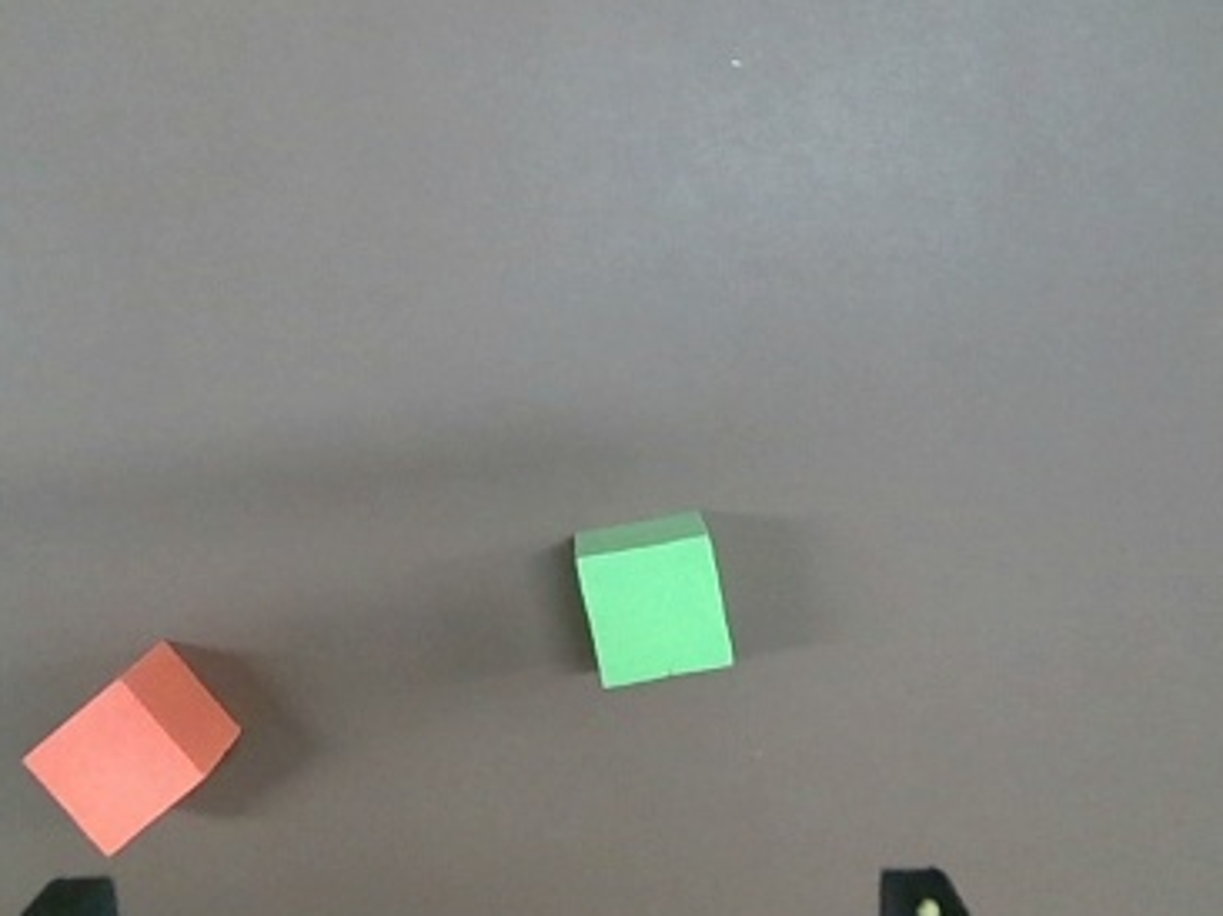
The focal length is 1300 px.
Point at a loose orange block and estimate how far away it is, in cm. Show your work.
Location: (131, 747)
Opposite edges: (95, 699), (180, 802)
Size in pixels = √((180 − 95)² + (802 − 699)²) = 134 px
Actual size ≈ 6.0 cm
Distance = focal length × actual size ÷ size in pixels = 1300 × 6.0 ÷ 134 = 58.2 cm
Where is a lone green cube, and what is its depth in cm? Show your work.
Location: (653, 603)
Opposite edges: (586, 613), (721, 588)
Size in pixels = √((721 − 586)² + (613 − 588)²) = 137 px
Actual size ≈ 5.9 cm
Distance = focal length × actual size ÷ size in pixels = 1300 × 5.9 ÷ 137 = 56.0 cm
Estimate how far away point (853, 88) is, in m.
0.59
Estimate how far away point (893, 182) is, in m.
0.60
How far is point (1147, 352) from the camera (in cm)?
60.3
